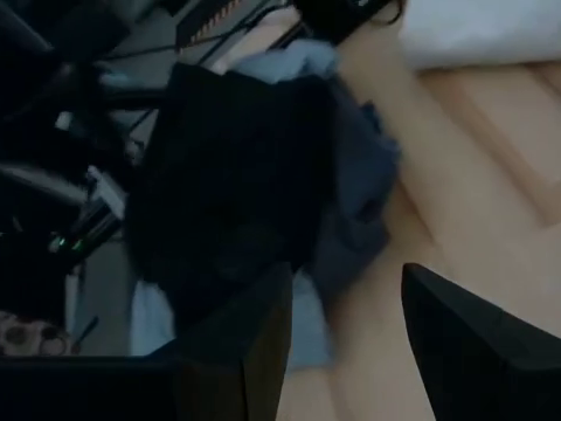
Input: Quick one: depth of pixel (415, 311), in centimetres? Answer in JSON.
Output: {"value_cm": 9.2}
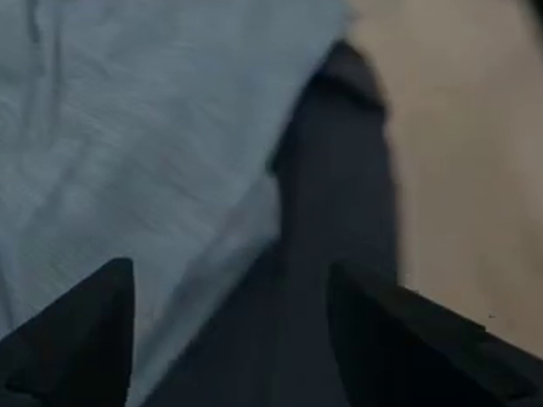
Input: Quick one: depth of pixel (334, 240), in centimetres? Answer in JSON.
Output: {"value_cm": 21.4}
